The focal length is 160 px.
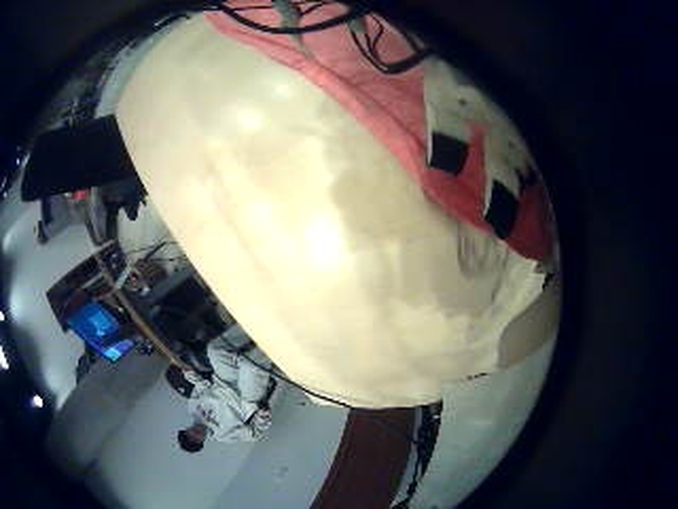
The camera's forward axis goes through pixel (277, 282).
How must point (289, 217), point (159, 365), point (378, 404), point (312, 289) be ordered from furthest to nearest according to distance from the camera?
point (159, 365) > point (378, 404) > point (312, 289) > point (289, 217)

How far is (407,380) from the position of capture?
0.493ft

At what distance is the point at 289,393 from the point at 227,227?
6.377 feet

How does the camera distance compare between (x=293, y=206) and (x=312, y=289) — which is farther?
(x=312, y=289)

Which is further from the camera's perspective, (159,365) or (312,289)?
(159,365)

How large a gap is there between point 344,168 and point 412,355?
18.7cm

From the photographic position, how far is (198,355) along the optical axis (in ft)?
4.717

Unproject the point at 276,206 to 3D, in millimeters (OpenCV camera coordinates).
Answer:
(0, -55, 109)

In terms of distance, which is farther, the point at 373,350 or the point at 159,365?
the point at 159,365

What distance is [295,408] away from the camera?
137.0 centimetres

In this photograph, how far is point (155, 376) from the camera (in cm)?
143.7

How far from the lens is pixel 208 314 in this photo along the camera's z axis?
1.858m

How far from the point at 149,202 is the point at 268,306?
2.017 m

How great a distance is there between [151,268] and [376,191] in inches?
95.29

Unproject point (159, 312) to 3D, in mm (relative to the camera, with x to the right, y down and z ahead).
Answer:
(-1304, 341, 1500)

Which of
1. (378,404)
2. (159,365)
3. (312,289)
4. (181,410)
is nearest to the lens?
(312,289)

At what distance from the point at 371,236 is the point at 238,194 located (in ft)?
0.344

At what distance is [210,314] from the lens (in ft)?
6.129

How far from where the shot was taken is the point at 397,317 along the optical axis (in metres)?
0.114

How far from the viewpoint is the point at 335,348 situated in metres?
0.171

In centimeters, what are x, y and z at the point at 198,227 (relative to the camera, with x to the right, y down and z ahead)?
(-8.6, -5.9, 15.7)

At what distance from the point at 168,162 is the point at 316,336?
0.256m

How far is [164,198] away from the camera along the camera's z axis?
0.507 ft
